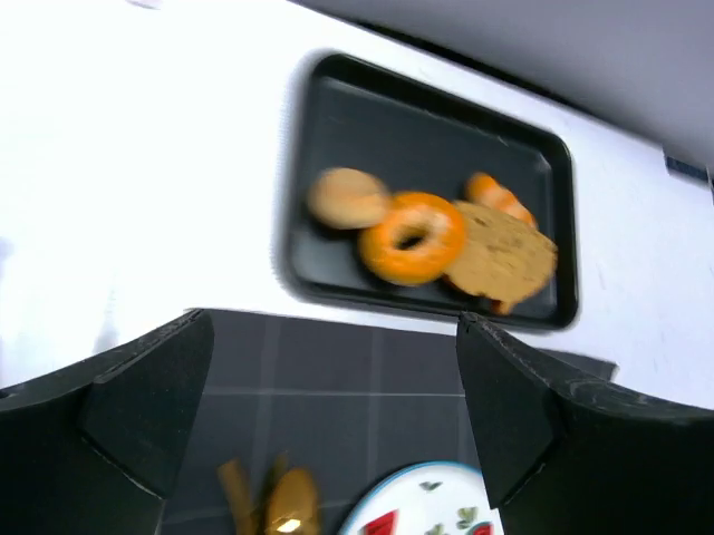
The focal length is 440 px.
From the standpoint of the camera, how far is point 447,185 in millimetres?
469

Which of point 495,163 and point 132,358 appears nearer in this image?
point 132,358

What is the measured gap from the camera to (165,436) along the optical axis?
0.112 metres

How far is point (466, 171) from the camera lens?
0.483 metres

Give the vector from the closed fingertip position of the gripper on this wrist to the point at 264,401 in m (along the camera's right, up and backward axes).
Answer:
(-0.062, -0.088, -0.201)

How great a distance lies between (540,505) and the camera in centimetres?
8.3

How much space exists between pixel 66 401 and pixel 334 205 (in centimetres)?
30.9

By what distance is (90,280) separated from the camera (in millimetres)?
318

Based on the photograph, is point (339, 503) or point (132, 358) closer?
point (132, 358)

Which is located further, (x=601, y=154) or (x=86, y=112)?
(x=601, y=154)

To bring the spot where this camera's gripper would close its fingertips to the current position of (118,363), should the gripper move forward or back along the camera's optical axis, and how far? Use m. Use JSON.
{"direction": "back", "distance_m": 0.054}

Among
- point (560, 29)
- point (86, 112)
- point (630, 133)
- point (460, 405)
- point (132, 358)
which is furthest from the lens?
point (630, 133)

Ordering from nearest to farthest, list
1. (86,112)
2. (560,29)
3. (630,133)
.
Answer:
(86,112), (560,29), (630,133)

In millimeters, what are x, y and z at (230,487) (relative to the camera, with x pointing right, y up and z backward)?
(-88, -160, -322)

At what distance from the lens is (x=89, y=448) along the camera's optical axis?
80mm

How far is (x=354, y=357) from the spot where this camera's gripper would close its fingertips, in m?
0.246

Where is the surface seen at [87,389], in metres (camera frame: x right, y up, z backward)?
(-0.049, -0.022, -0.081)

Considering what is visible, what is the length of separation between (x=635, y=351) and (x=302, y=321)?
0.427 metres

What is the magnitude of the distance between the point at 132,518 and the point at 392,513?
322mm

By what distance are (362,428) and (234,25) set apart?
38.1 centimetres

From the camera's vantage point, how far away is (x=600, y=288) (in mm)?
532

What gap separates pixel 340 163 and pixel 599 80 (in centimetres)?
35.8

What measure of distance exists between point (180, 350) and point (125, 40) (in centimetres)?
34.5

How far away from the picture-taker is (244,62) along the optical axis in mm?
395

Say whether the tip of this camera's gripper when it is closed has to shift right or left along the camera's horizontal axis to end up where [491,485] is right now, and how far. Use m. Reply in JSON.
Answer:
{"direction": "right", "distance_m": 0.042}

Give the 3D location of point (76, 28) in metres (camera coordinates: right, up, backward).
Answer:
(-0.216, 0.193, -0.344)

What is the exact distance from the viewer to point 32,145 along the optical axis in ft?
1.042
